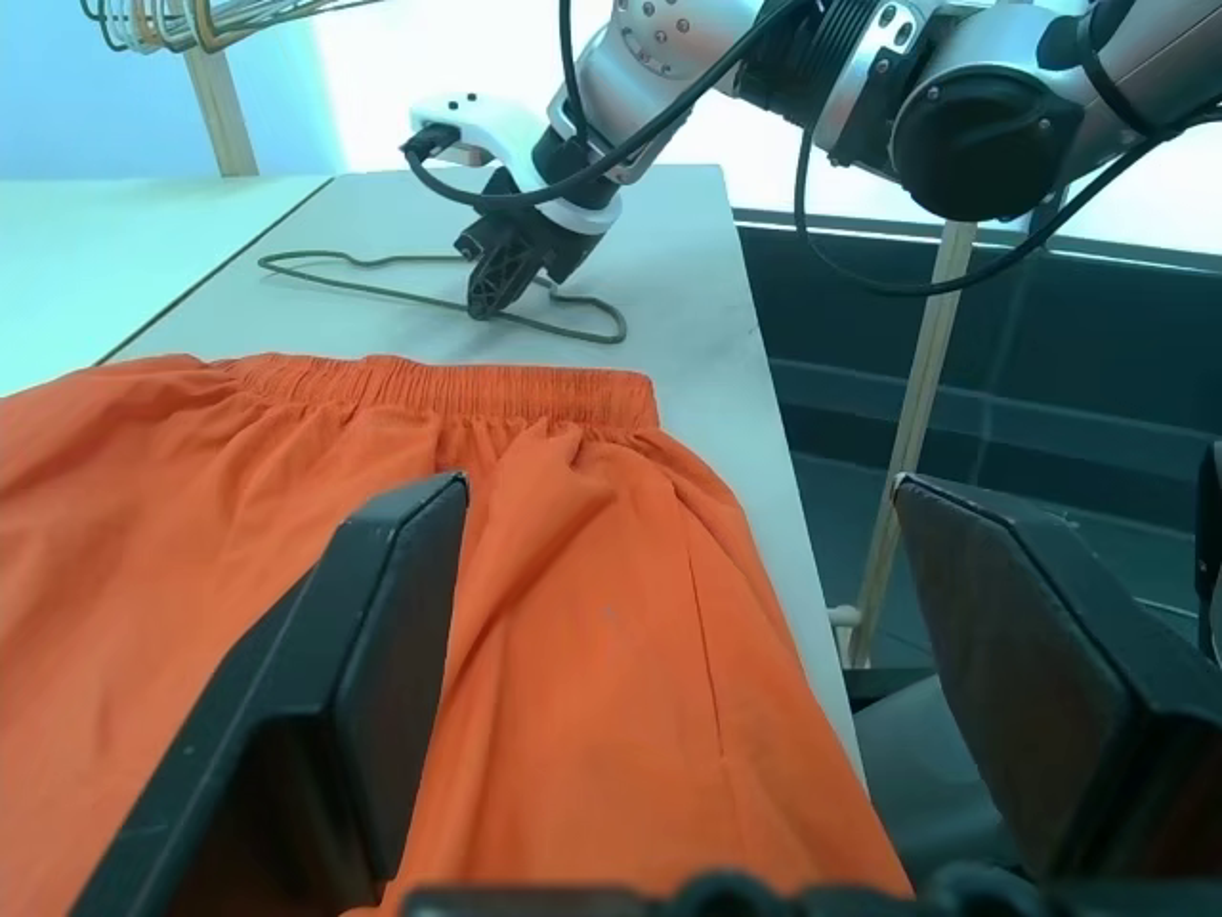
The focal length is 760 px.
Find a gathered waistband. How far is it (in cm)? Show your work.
Position in the image: (527, 392)
Edge pixels: (220, 369), (654, 402)
Apparent span = √((654 - 220)² + (402 - 369)²) = 435 px
Real span ≈ 21.0 cm
Depth = focal length × real span / apparent span = 760 × 21.0 / 435 = 36.7 cm
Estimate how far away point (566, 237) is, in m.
0.416
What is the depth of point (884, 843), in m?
0.184
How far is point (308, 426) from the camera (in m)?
0.328
